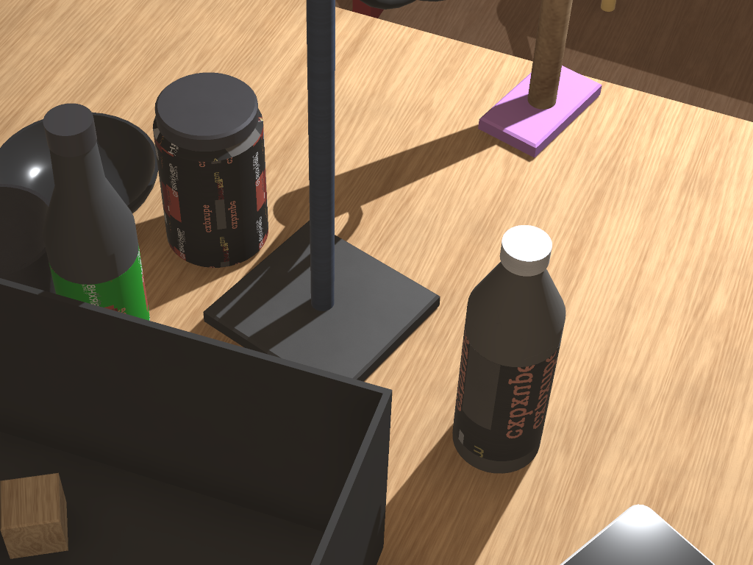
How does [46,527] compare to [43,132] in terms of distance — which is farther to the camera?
[43,132]

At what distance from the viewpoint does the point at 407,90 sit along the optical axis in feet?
3.906

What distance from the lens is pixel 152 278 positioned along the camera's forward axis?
1.033 m

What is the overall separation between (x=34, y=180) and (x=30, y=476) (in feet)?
0.943

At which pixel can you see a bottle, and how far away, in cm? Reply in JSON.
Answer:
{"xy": [509, 356], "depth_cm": 82.6}

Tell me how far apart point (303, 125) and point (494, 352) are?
399 millimetres

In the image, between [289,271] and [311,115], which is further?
[289,271]

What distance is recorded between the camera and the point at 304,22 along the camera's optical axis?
49.34 inches

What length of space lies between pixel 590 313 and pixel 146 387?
1.195ft

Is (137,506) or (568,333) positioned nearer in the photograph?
(137,506)

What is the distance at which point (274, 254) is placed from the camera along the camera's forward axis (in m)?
1.032

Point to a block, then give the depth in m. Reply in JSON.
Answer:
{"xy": [33, 516], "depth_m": 0.841}

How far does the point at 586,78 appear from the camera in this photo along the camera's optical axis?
3.889 feet

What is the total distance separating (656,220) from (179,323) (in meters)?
0.395

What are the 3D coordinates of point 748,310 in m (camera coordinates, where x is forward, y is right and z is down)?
(1.026, 0.286, 0.022)

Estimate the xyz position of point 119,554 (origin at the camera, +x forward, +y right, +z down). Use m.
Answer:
(0.867, -0.167, 0.177)

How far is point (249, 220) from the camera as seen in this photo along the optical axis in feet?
3.321

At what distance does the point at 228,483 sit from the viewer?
87.8 cm

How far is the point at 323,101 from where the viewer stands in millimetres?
844
